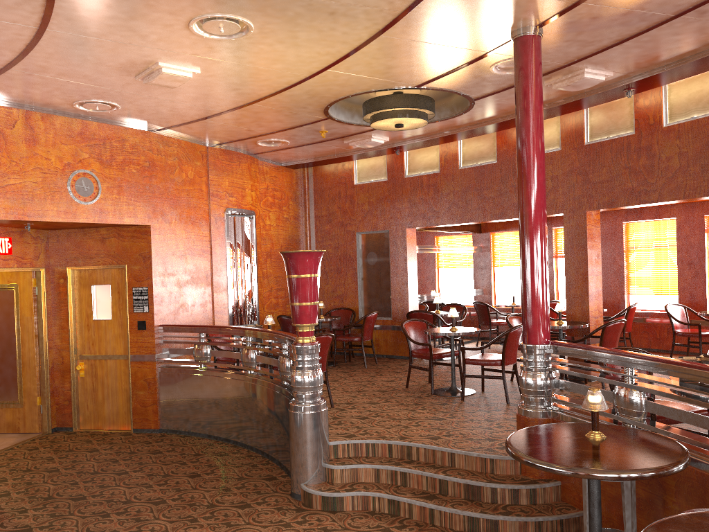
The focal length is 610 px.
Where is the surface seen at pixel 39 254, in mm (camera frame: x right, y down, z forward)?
(-3754, -237, 7308)

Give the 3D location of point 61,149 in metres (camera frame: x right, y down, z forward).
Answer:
(-3.06, -1.30, 6.40)

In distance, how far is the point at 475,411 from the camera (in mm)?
6123

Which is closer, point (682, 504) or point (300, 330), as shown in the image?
point (682, 504)

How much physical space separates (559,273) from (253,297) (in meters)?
5.44

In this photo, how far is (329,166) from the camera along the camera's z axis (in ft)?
34.3

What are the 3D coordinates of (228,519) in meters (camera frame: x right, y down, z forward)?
(-0.95, 1.85, 4.65)

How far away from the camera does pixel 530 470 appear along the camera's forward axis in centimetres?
456

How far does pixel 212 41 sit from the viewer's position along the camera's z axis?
462 centimetres

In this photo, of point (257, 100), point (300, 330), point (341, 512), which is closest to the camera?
point (341, 512)

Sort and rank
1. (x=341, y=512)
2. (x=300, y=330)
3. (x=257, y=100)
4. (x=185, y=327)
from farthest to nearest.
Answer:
(x=185, y=327) → (x=257, y=100) → (x=300, y=330) → (x=341, y=512)

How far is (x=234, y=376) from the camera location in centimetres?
663

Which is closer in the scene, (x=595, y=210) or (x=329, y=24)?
(x=329, y=24)

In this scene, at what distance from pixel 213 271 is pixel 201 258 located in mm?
278

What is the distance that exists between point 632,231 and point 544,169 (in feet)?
19.7

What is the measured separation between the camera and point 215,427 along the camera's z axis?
22.5ft

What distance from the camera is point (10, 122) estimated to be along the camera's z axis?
6014mm

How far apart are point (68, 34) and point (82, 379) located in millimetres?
4507

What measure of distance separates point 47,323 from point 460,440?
5.18 m

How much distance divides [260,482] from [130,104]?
155 inches

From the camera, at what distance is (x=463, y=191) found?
348 inches

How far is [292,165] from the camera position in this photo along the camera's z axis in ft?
32.7

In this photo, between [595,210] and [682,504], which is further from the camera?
[595,210]
